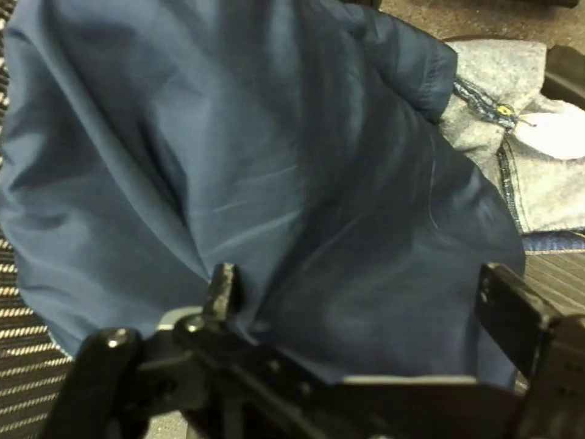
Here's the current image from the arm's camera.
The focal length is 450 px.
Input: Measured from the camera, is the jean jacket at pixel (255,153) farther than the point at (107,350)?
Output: Yes
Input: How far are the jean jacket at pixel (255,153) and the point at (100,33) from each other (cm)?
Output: 5.8 centimeters
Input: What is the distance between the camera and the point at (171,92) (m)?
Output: 0.138 meters
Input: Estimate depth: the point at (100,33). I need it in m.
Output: 0.129 meters
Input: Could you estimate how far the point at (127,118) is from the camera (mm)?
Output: 141 millimeters
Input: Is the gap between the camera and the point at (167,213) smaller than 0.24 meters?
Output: Yes
